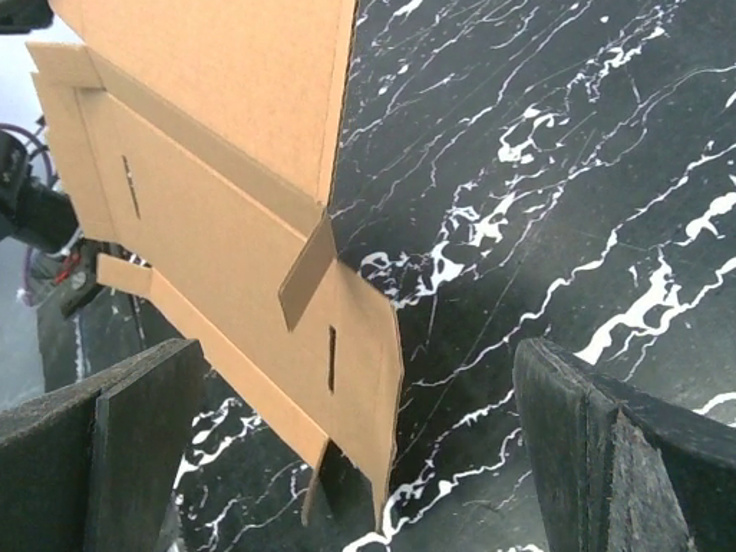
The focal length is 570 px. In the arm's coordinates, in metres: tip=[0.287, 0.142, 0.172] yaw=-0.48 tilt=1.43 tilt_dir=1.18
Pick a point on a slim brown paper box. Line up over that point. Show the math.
Slim brown paper box: pixel (192, 116)
Going straight down, the gripper lands at: (534, 463)
Gap right in the picture ≈ -0.085 m
Gap up in the picture ≈ 0.131 m
Picture right, in the arm's axes = (cos(yaw), sin(yaw)) = (cos(-0.48), sin(-0.48)) = (0.887, -0.462)
Picture up, in the arm's axes = (-sin(yaw), cos(yaw)) = (0.462, 0.887)
Move = gap right · picture right + gap up · picture up = -0.085 · (0.887, -0.462) + 0.131 · (0.462, 0.887) = (-0.015, 0.155) m
Goal = tip + move = (0.287, 0.142) + (-0.015, 0.155) = (0.272, 0.297) m
Distance to move = √((-0.015)² + 0.155²) = 0.156 m
Lined up before moving (within 0.02 m)? 0.156 ≥ 0.02, so no
